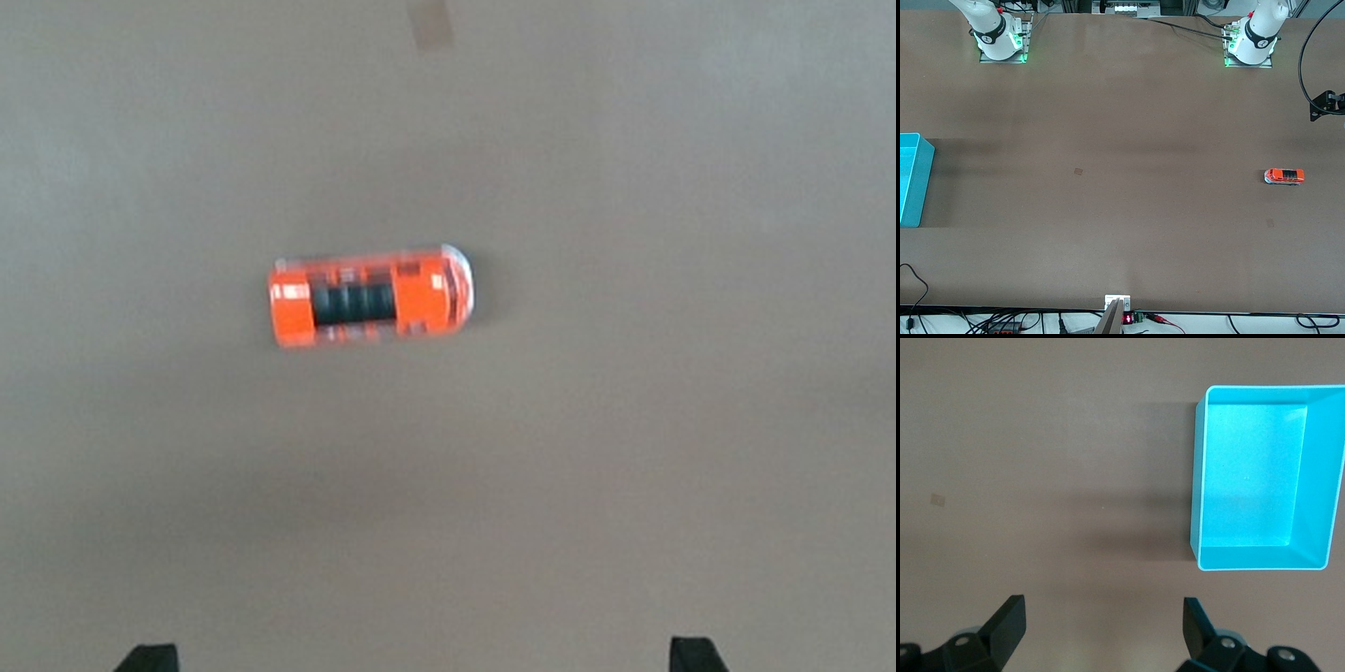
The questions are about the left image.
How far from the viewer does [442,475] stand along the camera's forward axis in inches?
22.21

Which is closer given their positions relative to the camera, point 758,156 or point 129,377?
point 758,156

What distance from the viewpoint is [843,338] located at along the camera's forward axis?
0.525 meters

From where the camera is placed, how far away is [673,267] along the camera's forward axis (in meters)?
0.524

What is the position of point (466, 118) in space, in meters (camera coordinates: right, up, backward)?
(0.012, 0.135, -0.515)

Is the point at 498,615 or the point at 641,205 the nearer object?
the point at 641,205

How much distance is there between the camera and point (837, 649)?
57.1 centimetres

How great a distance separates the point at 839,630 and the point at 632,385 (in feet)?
0.773

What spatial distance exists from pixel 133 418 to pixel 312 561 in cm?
15.8

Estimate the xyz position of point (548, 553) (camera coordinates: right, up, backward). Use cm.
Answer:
(7.1, -15.1, -57.1)

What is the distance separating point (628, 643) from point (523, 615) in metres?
0.077

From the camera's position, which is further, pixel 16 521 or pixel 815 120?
pixel 16 521

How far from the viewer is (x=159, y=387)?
565 mm

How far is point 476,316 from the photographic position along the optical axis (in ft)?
1.771

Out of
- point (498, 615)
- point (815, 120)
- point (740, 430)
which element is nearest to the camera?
point (815, 120)

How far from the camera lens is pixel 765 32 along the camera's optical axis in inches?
19.35

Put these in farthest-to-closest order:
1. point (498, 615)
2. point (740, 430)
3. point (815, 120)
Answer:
point (498, 615) → point (740, 430) → point (815, 120)

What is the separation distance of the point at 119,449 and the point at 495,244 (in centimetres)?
29.5

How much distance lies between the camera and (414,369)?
1.806 ft

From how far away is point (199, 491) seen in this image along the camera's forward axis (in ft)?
1.899

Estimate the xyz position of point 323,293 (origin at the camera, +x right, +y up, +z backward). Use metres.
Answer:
(-0.074, 0.026, -0.501)

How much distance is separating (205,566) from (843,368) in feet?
1.501

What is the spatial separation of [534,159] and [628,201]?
6.5 cm
